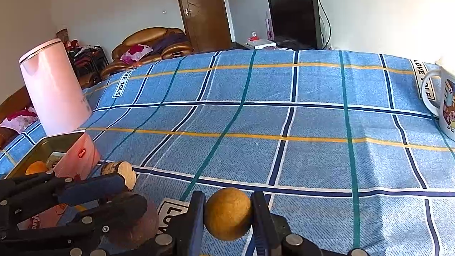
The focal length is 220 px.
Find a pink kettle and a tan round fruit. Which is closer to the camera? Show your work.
Pink kettle: pixel (53, 89), depth ≈ 35.8 cm
Tan round fruit: pixel (228, 213), depth ≈ 10.0 cm
Compare the depths: 10.0 < 35.8
Answer: tan round fruit
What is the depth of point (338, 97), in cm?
28.6
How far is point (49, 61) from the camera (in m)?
0.33
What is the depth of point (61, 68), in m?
0.36
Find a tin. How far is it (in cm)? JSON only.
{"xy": [55, 145], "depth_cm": 31.1}
